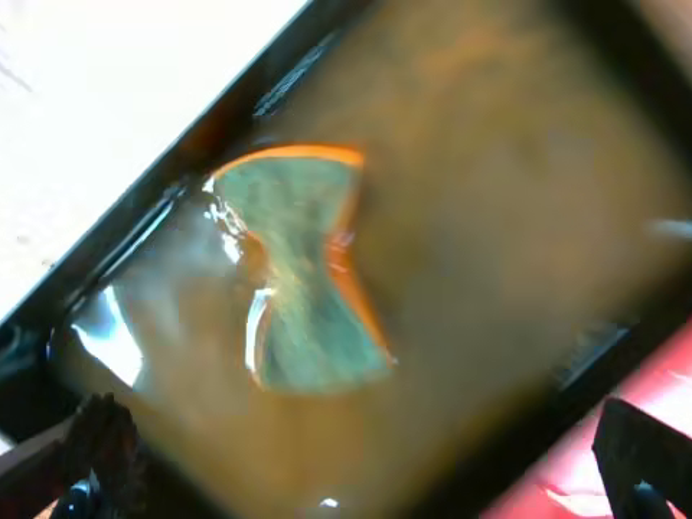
Figure out the distance from the fingertips to the black tray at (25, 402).
A. 157 mm
B. 57 mm
C. 261 mm
D. 95 mm
A
